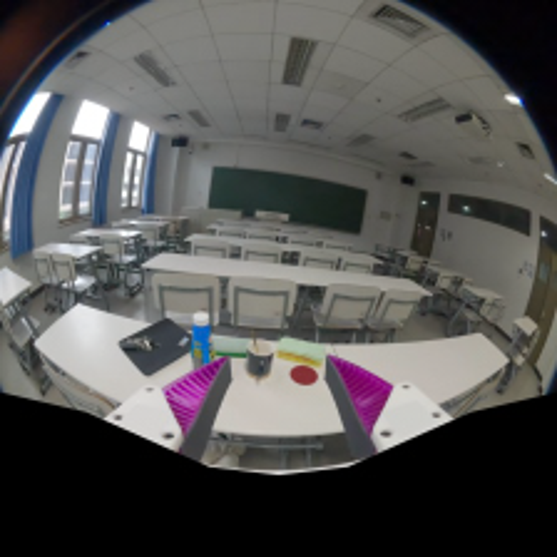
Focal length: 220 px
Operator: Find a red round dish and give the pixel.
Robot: <304, 376>
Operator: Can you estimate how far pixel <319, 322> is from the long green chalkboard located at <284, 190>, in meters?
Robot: About 5.36 m
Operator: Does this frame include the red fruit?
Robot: No
